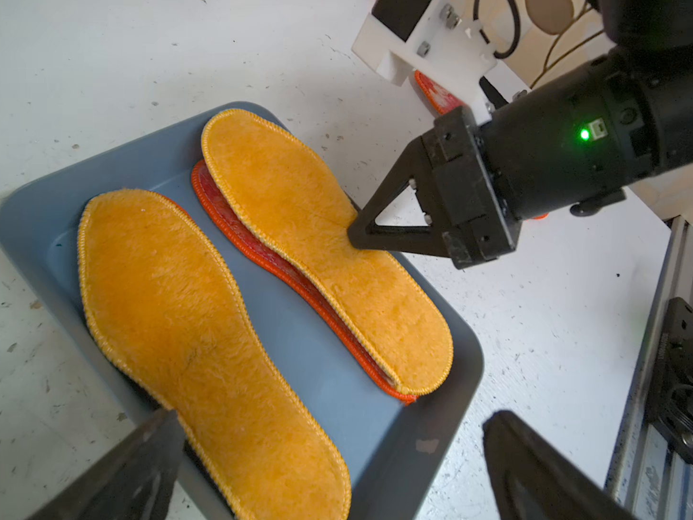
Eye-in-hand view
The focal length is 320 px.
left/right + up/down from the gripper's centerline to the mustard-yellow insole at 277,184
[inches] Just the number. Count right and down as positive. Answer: (-1.7, -0.7)
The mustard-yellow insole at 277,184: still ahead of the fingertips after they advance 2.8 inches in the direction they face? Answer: yes
